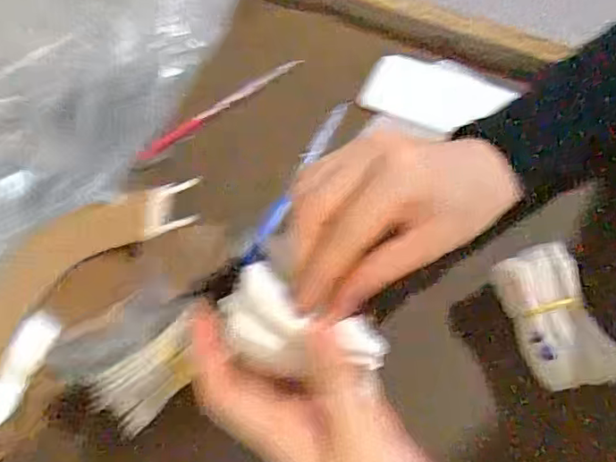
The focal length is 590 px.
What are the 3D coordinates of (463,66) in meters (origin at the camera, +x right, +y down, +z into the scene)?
(0.116, -0.122, 0.424)

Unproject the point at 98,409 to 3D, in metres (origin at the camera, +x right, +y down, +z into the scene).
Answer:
(-0.112, 0.096, 0.335)

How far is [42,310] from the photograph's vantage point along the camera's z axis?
313mm

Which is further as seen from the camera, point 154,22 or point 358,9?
point 358,9

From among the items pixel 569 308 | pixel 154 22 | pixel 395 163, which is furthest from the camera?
pixel 154 22

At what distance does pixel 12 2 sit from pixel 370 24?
9.65 inches

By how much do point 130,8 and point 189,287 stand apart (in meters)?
0.169

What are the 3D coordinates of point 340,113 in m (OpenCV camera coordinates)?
(0.024, -0.084, 0.413)

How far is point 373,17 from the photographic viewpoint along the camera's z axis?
44.6cm

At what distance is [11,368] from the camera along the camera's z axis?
0.998 ft

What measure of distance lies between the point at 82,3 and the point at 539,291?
303 mm

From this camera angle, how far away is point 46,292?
1.033 feet

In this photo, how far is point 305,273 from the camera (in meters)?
0.281

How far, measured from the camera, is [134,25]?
0.355 meters

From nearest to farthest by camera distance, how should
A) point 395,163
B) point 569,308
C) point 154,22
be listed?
point 395,163 < point 569,308 < point 154,22

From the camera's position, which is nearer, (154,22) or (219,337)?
(219,337)

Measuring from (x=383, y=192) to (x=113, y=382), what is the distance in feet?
0.601

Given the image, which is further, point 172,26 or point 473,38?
point 473,38

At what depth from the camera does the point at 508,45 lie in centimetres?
42.0

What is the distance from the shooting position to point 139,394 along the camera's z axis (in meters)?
0.335

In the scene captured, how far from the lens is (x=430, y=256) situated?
0.291 meters

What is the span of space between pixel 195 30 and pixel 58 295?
0.179 m
